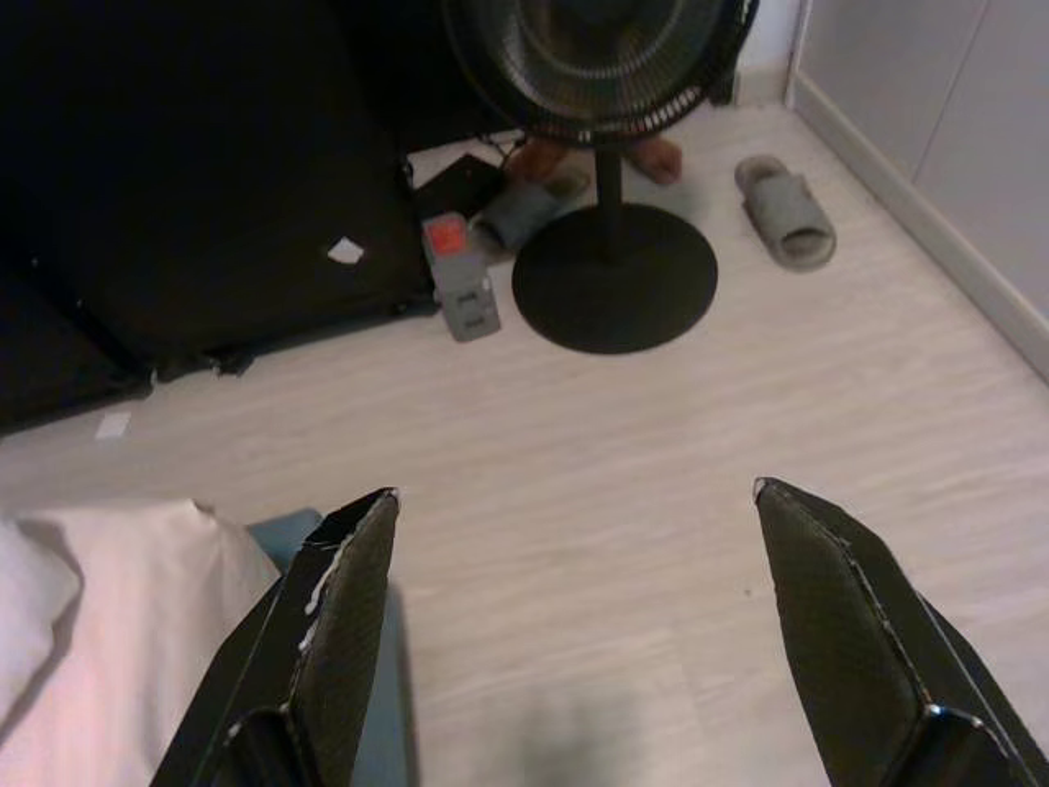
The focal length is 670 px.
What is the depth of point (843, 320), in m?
0.977
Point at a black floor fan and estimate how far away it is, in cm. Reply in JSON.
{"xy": [595, 74], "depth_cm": 75.1}
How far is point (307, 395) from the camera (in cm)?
102.9
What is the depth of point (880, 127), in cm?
105.1
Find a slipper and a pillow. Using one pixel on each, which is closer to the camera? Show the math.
Slipper: pixel (799, 236), depth ≈ 105.8 cm
Pillow: pixel (172, 577), depth ≈ 36.8 cm
Depths: 36.8 < 105.8
Closer: pillow
